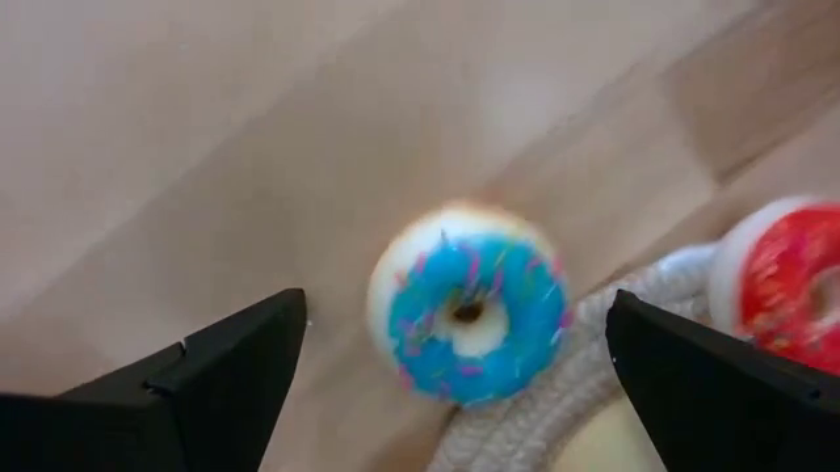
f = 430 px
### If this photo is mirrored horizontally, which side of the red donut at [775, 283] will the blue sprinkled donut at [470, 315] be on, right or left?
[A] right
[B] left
[A]

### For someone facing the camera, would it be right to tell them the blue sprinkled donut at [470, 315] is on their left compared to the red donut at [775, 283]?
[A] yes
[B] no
[B]

